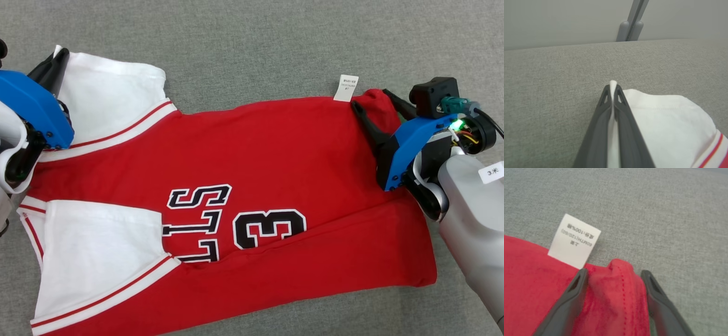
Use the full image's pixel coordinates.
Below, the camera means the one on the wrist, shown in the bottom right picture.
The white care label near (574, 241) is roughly 0.03 m across.
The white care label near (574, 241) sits 0.10 m from the camera.
